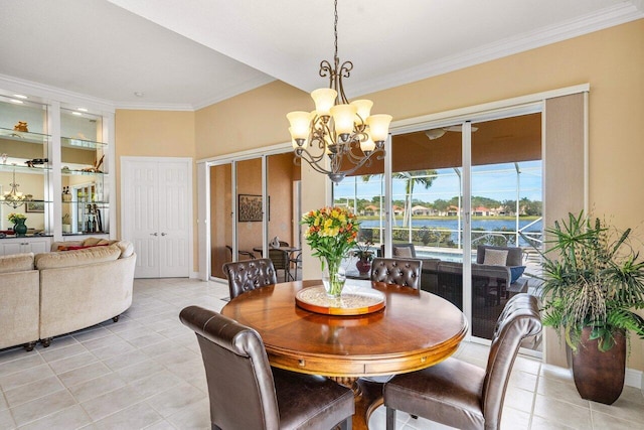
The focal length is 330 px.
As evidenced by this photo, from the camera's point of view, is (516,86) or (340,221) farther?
(516,86)

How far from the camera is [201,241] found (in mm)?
6395

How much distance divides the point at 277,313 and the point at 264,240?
378 cm

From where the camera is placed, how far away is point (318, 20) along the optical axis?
9.27 feet

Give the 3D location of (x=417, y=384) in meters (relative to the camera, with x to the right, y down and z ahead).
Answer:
(0.48, 0.86, 1.67)

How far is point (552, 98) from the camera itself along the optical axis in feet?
9.49

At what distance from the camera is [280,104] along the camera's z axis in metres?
4.91

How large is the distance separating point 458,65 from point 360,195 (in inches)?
72.2

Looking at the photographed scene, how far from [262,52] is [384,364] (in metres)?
3.14

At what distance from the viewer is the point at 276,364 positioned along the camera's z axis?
1.48 m

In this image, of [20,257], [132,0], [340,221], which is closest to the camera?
[340,221]

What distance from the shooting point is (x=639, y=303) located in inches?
85.9

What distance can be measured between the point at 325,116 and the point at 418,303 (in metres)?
1.42

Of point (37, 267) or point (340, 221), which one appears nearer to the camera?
point (340, 221)

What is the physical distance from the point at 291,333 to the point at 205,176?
5.31 metres

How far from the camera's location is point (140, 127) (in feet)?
20.5

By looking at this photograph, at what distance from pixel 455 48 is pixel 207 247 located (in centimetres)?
519

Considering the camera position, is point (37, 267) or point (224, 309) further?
point (37, 267)

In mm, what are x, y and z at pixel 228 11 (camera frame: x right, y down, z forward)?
(-771, -1684, 2707)

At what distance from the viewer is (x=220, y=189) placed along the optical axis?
6176mm

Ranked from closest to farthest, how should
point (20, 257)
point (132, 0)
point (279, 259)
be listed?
point (132, 0)
point (20, 257)
point (279, 259)

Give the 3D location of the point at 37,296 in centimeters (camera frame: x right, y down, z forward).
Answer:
(-272, 78, 312)

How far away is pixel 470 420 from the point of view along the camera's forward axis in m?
1.50
